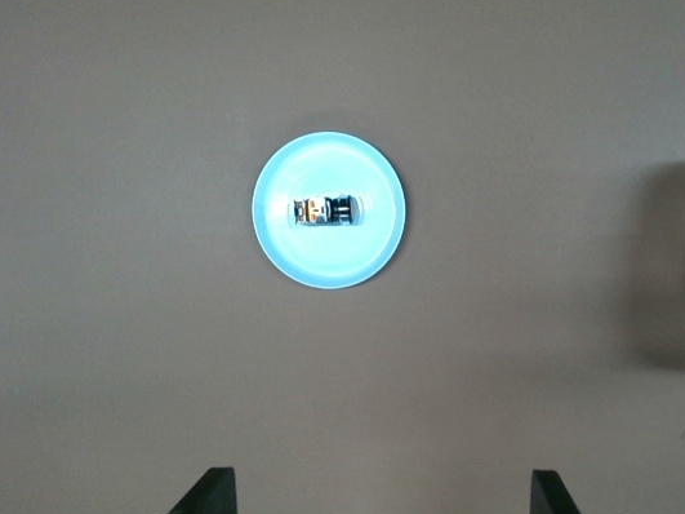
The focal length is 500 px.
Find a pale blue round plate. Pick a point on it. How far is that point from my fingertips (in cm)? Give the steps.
Where the fingertips would meet: at (384, 497), depth ≈ 16.4 cm
Pale blue round plate: at (324, 163), depth ≈ 60.2 cm
Ahead = object depth - fingertip depth = 60.2 - 16.4 = 43.8 cm
Right of the fingertips ≈ -10.0 cm
Down from the fingertips ≈ -23.6 cm
Distance = √(ahead² + right² + down²) = √(43.8² + (-10.0)² + (-23.6)²) = 50.7 cm
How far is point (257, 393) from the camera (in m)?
0.65
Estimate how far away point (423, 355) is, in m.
0.64
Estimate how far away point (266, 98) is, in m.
0.60
